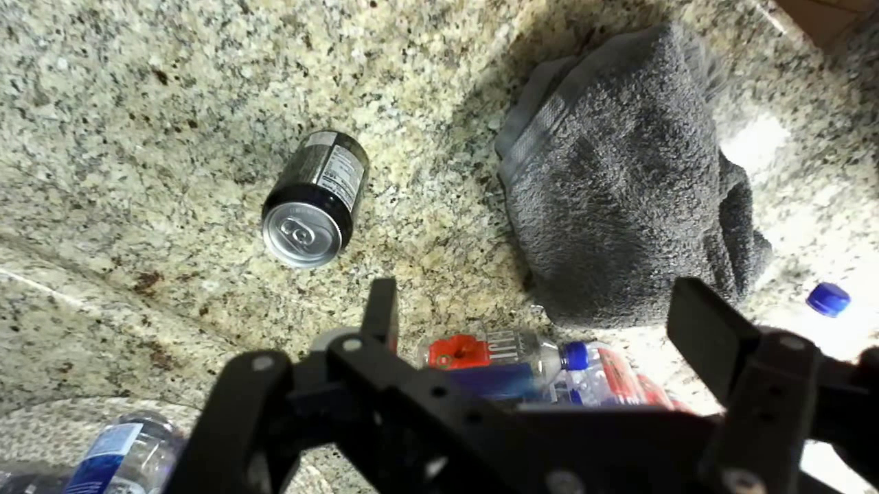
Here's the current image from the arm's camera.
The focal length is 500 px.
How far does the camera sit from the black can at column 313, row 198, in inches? around 13.3 inches
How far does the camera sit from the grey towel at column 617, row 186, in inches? around 14.7 inches
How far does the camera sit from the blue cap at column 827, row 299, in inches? around 19.3 inches
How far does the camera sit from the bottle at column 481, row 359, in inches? around 20.1 inches
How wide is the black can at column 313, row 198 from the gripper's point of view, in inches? around 2.3 inches
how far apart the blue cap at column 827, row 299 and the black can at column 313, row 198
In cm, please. around 49.3 centimetres
